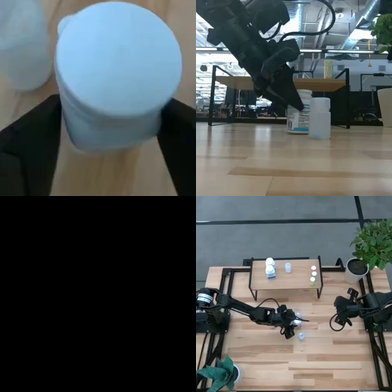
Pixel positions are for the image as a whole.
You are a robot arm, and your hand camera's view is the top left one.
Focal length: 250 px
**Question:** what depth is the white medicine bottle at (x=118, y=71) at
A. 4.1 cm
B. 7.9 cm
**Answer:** B

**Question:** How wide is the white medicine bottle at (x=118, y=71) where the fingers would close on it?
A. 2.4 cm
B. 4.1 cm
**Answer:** B

